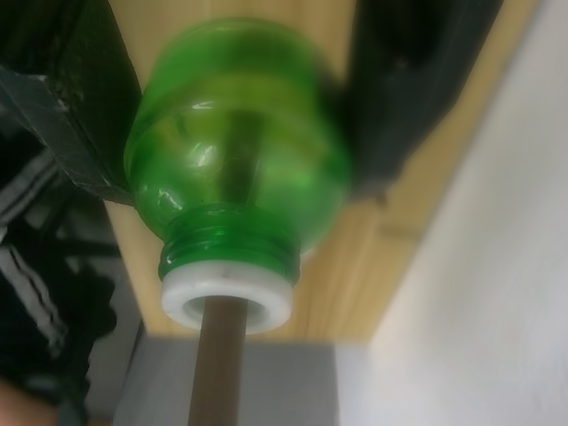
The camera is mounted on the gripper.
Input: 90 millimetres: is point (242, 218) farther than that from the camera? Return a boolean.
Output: False
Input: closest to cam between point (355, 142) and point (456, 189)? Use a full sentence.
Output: Comparing point (355, 142) with point (456, 189), the nearer to the camera is point (355, 142).
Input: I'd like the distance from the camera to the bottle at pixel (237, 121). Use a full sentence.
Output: The camera sees the bottle at pixel (237, 121) at a depth of 69 millimetres.
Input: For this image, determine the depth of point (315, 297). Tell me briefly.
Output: The camera is separated from point (315, 297) by 462 millimetres.
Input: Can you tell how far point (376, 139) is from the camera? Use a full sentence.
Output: Seen from the camera, point (376, 139) lies at a depth of 69 millimetres.
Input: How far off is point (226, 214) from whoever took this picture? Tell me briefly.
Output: Point (226, 214) sits 68 millimetres from the camera.
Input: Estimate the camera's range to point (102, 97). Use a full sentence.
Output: From where the picture was taken, point (102, 97) is about 70 millimetres away.
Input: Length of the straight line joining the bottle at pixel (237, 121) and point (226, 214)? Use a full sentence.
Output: distance from the bottle at pixel (237, 121) to point (226, 214) is roughly 15 millimetres
